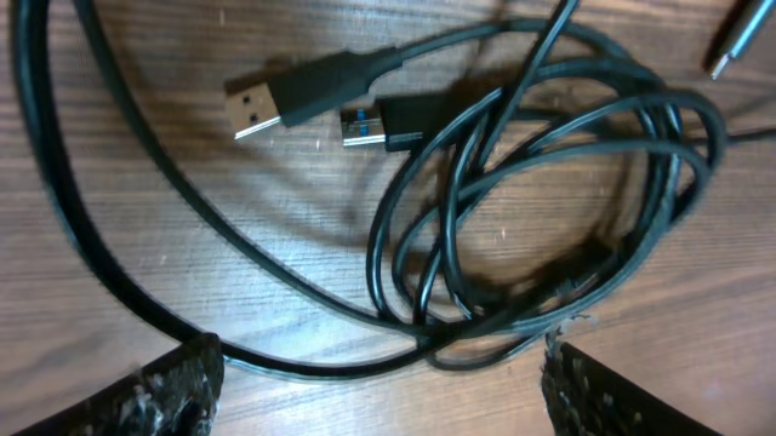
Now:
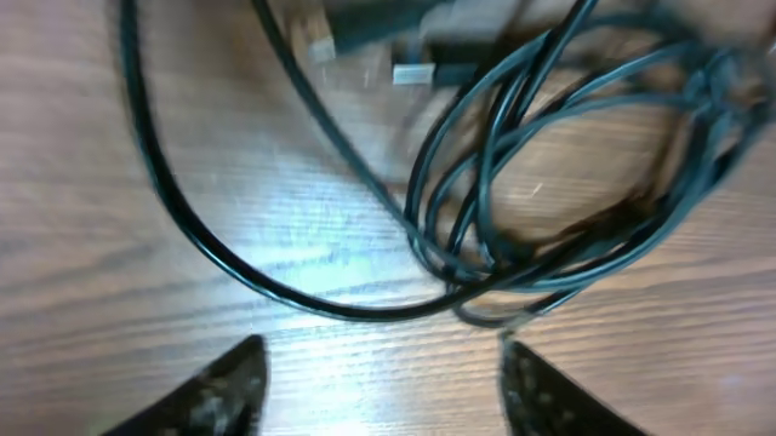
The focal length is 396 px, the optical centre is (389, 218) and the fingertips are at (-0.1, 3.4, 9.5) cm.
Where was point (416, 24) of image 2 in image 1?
[364, 93]
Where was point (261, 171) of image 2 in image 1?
[213, 246]
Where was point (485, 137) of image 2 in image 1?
[446, 190]
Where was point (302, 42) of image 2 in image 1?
[246, 118]
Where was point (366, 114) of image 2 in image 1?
[320, 179]
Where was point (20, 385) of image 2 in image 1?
out of view
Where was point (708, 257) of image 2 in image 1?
[677, 276]
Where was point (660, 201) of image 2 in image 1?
[625, 238]
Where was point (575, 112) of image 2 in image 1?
[537, 161]
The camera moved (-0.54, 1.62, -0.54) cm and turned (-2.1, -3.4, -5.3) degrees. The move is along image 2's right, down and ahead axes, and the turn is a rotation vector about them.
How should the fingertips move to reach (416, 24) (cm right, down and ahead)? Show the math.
Same point in image 1: (364, 93)
Lens distortion: small
With the camera's turn undone = (364, 93) rotated by (2.1, 3.4, 5.3) degrees = (400, 76)
Shift in y = 76 − 24 = 52 px
Pixels from centre = 76 − 218 = -142 px
Depth = (focal length × move down − pixels from centre × move ahead) ÷ shift = (396 × 1.62 − (-142) × (-0.54)) ÷ 52 = (641.52 − 76.68) ÷ 52 = 564.84 ÷ 52 = 10.9 cm
Right of the camera = (x − centre x) × depth ÷ focal length = (416 − 389) × 10.9 ÷ 396 = 0.7 cm
Down from the camera = (y − centre y) × depth ÷ focal length = (24 − 218) × 10.9 ÷ 396 = -5.3 cm
Offset = (right, down, depth) − fingertips = (0.7, -5.3, 10.9) − (-0.1, 3.4, 9.5) = (0.8, -8.7, 1.4) cm
Between the fingers? no
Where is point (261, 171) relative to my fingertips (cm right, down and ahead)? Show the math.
Same point in image 1: (213, 246)
Lens distortion: small
With the camera's turn undone = (213, 246) rotated by (2.1, 3.4, 5.3) degrees = (239, 216)
Shift in y = 216 − 171 = 45 px
Pixels from centre = 216 − 218 = -2 px
Depth = (focal length × move down − pixels from centre × move ahead) ÷ shift = (396 × 1.62 − (-2) × (-0.54)) ÷ 45 = (641.52 − 1.08) ÷ 45 = 640.44 ÷ 45 = 14.2 cm
Right of the camera = (x − centre x) × depth ÷ focal length = (261 − 389) × 14.2 ÷ 396 = -4.6 cm
Down from the camera = (y − centre y) × depth ÷ focal length = (171 − 218) × 14.2 ÷ 396 = -1.7 cm
Offset = (right, down, depth) − fingertips = (-4.6, -1.7, 14.2) − (-0.1, 3.4, 9.5) = (-4.5, -5.1, 4.7) cm
Between the fingers? no
